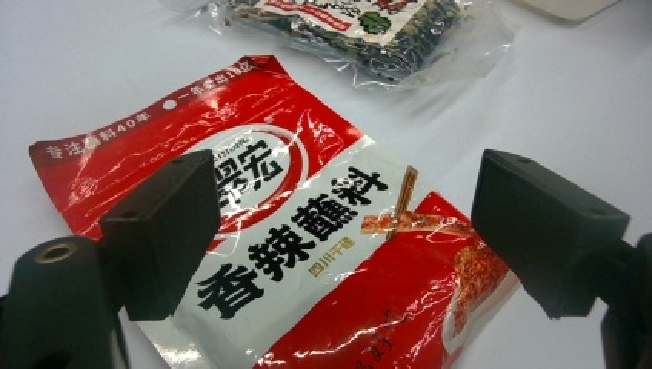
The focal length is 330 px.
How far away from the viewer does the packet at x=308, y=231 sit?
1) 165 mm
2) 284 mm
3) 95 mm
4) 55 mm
1

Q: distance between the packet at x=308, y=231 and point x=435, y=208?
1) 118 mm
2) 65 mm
2

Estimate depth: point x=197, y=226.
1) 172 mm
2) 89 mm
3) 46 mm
2

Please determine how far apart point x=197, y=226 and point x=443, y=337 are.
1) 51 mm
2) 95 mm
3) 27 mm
2

